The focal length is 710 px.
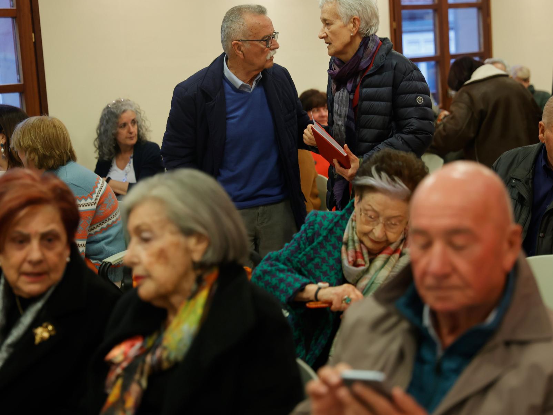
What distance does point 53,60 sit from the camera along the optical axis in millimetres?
5362

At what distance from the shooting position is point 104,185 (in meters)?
3.55

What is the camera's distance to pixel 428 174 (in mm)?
2380

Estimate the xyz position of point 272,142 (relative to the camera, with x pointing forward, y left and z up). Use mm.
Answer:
(3510, 21, 318)

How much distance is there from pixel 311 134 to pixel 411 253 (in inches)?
80.3

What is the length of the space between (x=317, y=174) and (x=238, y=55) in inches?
52.5

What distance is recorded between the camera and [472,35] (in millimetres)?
8752

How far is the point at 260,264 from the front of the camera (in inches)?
96.1

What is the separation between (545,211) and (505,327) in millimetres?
1667

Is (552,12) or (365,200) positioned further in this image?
(552,12)

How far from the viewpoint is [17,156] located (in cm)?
399

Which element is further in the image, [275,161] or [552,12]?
[552,12]

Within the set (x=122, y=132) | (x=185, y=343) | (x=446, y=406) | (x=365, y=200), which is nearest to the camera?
(x=446, y=406)

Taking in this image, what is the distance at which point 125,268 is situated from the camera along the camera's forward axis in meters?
2.83

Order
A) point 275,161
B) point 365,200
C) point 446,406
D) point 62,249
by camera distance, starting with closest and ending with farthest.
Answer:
point 446,406 → point 62,249 → point 365,200 → point 275,161

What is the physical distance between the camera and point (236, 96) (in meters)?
3.47

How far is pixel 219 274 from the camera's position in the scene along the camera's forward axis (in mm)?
1672

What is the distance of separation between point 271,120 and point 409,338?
2223 mm

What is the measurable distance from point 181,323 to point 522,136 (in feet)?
12.9

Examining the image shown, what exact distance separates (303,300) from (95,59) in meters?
3.86

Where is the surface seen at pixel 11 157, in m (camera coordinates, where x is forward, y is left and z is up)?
(4.04, 1.50, 0.28)

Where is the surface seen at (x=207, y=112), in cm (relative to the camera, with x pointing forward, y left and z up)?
(341, 33, 46)

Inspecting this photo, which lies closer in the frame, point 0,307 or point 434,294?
point 434,294
